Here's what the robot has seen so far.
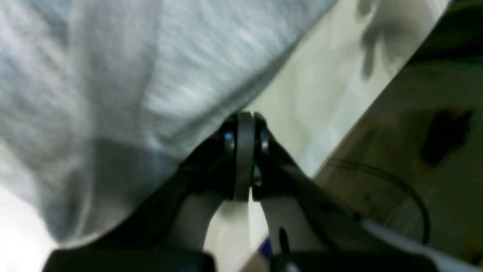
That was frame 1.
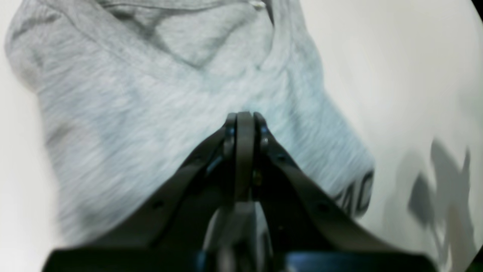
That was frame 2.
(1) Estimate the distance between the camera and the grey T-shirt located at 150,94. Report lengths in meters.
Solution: ~0.171 m
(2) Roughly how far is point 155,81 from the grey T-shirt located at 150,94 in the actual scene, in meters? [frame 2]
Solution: ~0.012 m
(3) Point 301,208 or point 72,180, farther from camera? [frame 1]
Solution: point 72,180
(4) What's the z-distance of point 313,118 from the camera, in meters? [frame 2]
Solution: ~0.211 m
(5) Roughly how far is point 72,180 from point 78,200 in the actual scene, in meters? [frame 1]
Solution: ~0.010 m
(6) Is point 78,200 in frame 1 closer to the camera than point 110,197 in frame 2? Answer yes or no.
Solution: yes
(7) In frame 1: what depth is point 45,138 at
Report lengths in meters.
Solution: ~0.085 m
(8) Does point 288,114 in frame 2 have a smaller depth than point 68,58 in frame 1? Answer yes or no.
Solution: no
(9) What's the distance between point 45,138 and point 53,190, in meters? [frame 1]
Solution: ~0.024 m
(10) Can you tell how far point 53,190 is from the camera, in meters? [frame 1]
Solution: ~0.090 m
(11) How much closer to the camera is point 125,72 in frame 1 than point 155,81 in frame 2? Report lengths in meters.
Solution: 0.080 m
